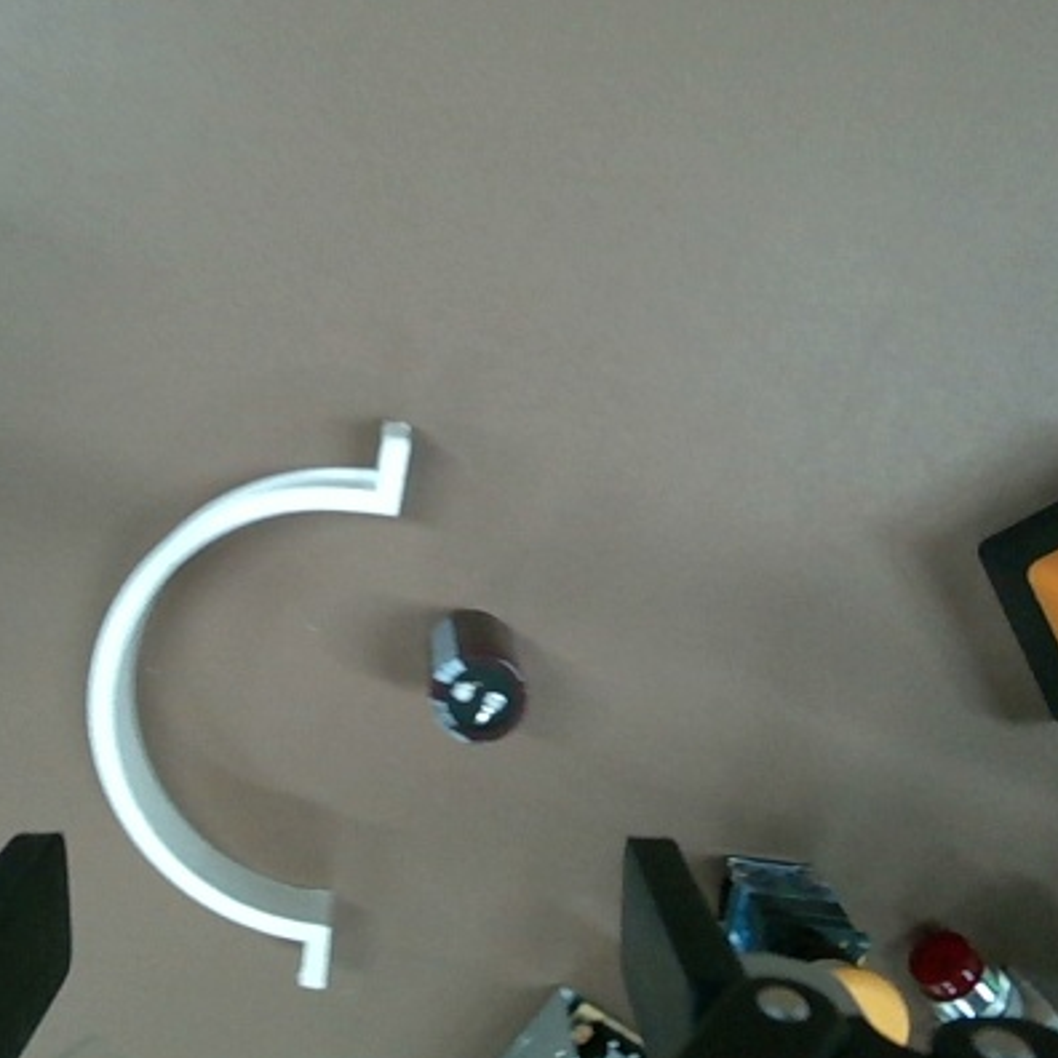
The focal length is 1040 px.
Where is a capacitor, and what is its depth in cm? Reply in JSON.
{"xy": [474, 671], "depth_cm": 30.7}
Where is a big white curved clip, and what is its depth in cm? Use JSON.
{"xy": [231, 888], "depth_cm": 35.6}
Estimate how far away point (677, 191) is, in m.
0.329
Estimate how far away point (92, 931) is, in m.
0.377
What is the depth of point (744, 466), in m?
0.345
